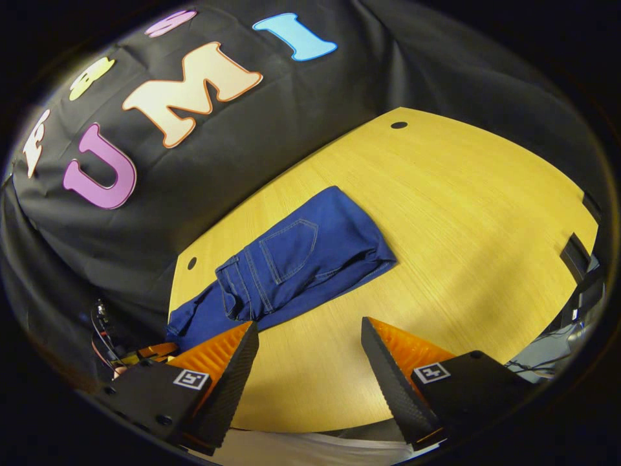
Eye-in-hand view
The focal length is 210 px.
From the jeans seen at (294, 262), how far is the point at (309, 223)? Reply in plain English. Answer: About 9.3 centimetres.
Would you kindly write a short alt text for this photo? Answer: A folded pair of blue jeans lies on a wooden table in front of a robot gripper, with colourful letters on a black backdrop.
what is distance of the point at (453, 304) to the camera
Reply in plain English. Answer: Its depth is about 21.4 centimetres.
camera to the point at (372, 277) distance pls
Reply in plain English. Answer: Close to 30.0 centimetres.
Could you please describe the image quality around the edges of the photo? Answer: Dark edges with fisheye distortion.
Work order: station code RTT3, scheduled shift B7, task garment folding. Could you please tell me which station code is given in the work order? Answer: The station code given in the work order is RTT3.
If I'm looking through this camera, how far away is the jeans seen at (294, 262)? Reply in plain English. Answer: It's about 37.8 centimetres away.
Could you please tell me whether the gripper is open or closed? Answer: It is open.
